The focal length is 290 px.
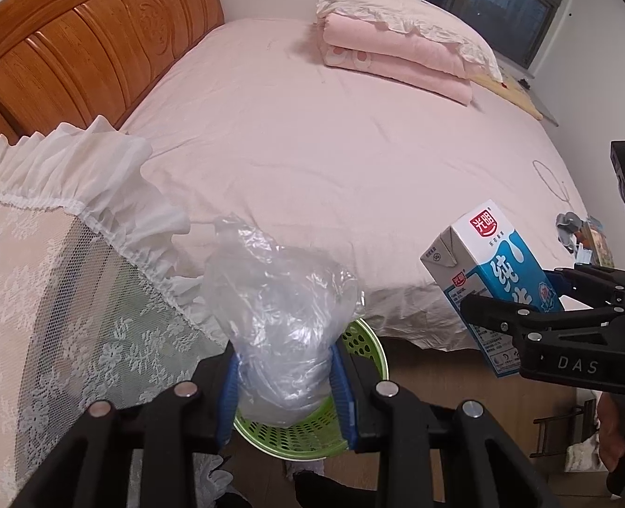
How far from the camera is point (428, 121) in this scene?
852 mm

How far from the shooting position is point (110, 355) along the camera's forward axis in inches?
8.40

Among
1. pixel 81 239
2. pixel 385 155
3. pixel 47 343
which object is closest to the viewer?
pixel 47 343

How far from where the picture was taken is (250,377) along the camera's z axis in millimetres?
99

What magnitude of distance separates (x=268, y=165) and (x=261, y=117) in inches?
7.87

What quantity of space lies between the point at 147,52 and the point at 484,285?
107.8cm

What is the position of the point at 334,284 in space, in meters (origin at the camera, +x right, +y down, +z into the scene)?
(0.009, 0.013, 0.120)

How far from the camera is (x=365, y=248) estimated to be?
22.31 inches

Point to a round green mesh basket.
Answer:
(319, 433)

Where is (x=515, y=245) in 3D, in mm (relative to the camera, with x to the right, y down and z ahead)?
(140, -8, 162)

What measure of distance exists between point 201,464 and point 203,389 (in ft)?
2.036

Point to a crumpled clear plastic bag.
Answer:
[284, 324]

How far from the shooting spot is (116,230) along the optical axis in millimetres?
215

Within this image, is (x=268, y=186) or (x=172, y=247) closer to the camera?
(x=172, y=247)

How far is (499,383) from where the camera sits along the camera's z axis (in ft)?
3.242

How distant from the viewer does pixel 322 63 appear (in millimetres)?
959

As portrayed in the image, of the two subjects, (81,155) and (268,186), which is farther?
(268,186)

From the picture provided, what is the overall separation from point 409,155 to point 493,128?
0.617m

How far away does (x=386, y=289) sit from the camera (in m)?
0.551
